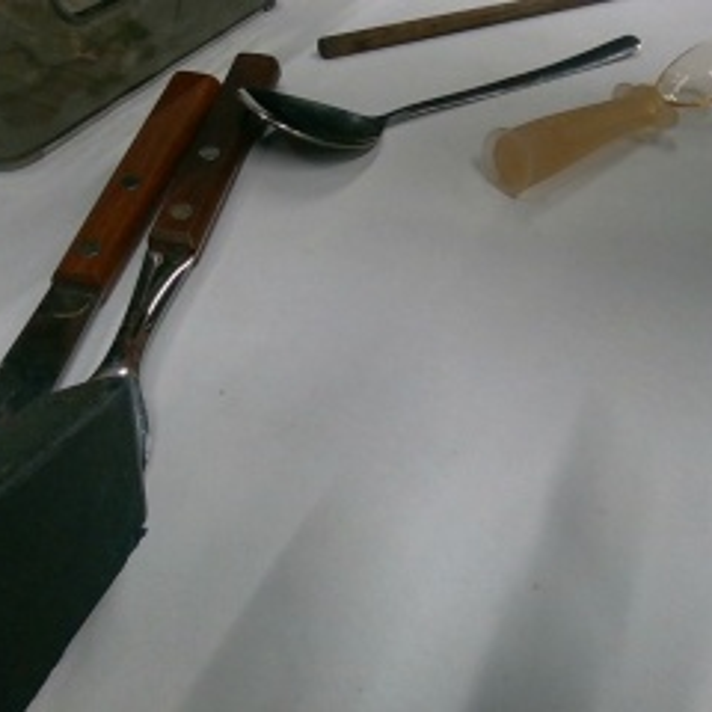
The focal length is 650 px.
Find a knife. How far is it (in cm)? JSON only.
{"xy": [90, 271], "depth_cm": 15.8}
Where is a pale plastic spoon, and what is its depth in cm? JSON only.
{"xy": [535, 149], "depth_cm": 19.8}
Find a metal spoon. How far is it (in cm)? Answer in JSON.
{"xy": [330, 126], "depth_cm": 20.6}
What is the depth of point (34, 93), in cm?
18.5
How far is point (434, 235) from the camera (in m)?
0.192
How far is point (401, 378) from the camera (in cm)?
15.9
